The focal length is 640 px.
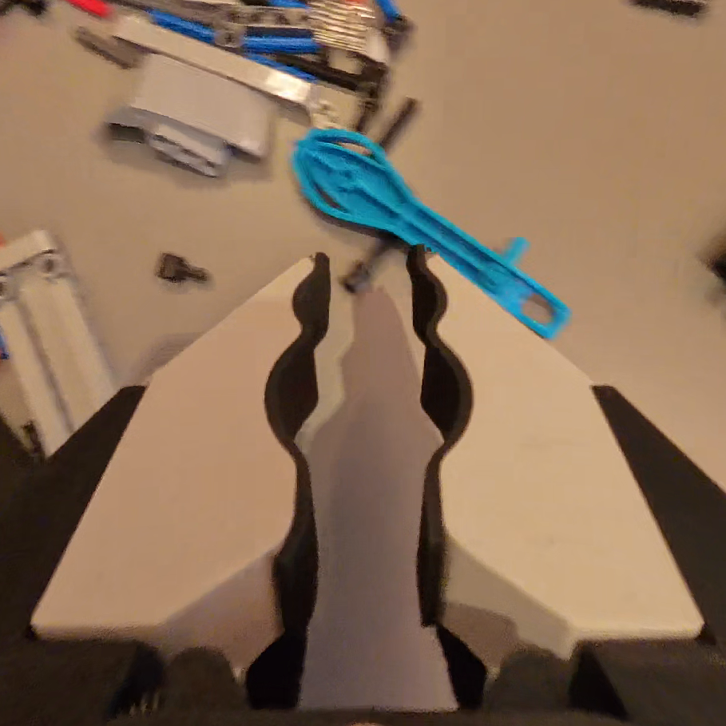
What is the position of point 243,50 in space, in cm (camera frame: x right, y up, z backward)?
(-4.0, 10.5, -20.8)

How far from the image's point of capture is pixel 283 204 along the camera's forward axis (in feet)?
0.671

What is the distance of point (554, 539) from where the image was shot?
0.073 meters

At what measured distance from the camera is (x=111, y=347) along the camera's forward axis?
0.199 meters

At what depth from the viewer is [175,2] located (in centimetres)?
21.1

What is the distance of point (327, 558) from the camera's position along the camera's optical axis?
19.1 cm

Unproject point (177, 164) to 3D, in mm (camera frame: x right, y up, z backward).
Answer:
(-60, 66, -207)

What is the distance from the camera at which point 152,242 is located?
203 mm

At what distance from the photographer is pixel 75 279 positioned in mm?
202

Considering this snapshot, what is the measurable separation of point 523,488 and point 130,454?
0.162 feet

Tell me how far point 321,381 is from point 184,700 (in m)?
0.140

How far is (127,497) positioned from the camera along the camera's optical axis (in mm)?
78

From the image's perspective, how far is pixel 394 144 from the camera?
207 mm

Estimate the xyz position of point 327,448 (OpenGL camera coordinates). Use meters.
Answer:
(-0.010, -0.024, -0.195)
